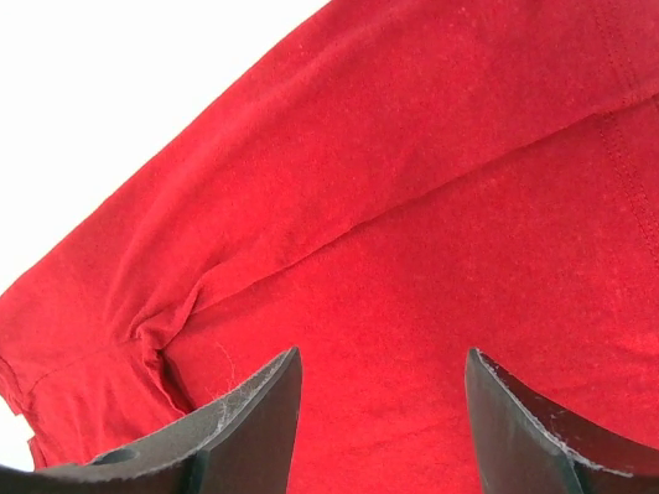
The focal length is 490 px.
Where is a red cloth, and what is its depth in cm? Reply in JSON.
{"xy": [437, 177], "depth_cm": 25.9}
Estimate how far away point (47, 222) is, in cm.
41.5
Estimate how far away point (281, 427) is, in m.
0.123
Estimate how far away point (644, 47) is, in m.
0.209
